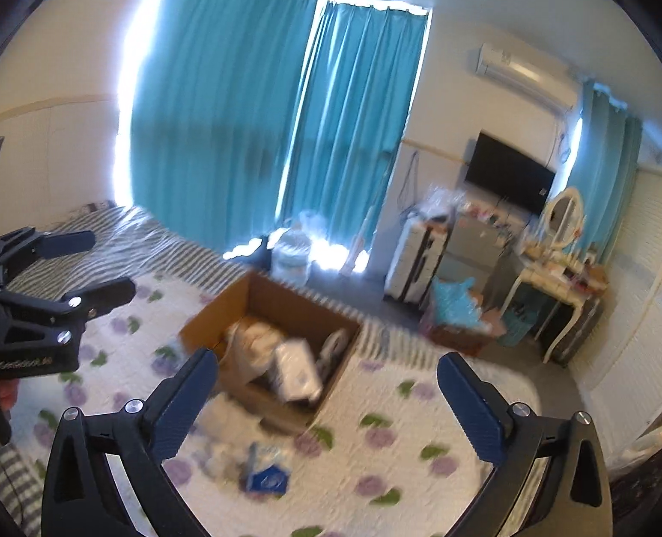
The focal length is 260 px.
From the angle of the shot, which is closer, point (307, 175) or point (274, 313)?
point (274, 313)

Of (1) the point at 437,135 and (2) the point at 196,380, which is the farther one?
(1) the point at 437,135

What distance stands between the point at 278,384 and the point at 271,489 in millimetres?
151

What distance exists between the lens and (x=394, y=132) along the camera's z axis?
1.890 meters

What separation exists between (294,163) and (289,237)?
83.5 centimetres

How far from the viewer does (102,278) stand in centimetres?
43.0

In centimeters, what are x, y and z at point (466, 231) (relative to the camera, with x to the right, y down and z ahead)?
(89.3, -24.5, 156.5)

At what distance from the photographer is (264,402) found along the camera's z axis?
0.955 ft

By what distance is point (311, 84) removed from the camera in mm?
1821

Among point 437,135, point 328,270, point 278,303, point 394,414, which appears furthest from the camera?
point 328,270

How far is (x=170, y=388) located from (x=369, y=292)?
1.974 m

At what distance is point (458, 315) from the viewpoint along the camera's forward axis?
135.0 cm

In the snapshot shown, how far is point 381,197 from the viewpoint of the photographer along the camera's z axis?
210.5 cm

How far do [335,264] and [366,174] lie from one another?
79.9 cm

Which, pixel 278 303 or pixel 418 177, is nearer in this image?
pixel 278 303

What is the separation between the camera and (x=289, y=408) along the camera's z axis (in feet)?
0.911

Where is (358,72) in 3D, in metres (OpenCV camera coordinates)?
(0.228, -1.602, 1.710)

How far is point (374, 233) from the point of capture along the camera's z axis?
7.172ft

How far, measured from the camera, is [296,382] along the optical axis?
295mm

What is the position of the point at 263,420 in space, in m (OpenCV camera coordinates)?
(-0.098, 0.220, 0.328)

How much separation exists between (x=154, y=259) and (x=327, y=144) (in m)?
1.843

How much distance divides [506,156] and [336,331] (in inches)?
75.33

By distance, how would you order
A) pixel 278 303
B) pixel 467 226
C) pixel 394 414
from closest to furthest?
pixel 394 414 < pixel 278 303 < pixel 467 226
